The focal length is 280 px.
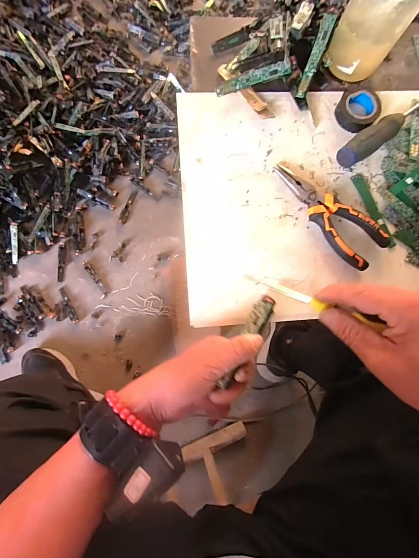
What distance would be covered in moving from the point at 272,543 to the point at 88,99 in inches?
38.85

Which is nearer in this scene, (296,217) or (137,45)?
(296,217)

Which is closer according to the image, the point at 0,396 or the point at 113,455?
the point at 113,455

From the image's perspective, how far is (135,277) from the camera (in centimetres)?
74.7

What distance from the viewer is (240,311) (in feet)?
1.038

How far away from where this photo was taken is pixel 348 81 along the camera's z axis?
377 millimetres

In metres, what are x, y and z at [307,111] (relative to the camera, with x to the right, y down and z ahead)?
(0.124, -0.214, 0.361)

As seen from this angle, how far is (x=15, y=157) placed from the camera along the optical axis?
2.181 ft

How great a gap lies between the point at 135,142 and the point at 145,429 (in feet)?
2.445

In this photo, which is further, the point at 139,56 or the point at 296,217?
the point at 139,56

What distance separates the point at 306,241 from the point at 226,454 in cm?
59.1

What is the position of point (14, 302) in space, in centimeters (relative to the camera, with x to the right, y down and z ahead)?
(-48.1, 5.8, 70.0)

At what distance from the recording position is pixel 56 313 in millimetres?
708

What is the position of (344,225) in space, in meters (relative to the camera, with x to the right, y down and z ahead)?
(0.163, -0.065, 0.345)

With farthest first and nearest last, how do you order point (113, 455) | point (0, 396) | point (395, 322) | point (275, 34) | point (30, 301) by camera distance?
point (30, 301) > point (275, 34) > point (0, 396) > point (113, 455) > point (395, 322)

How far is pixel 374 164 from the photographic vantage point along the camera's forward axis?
0.360m

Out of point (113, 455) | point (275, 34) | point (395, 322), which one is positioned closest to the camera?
point (395, 322)

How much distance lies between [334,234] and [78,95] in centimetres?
79.9

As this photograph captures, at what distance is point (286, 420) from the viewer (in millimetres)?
691

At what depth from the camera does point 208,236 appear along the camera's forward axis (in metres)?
0.326

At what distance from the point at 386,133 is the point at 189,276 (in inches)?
11.37

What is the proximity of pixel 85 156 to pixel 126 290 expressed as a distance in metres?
0.362

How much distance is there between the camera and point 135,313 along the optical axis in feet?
2.391
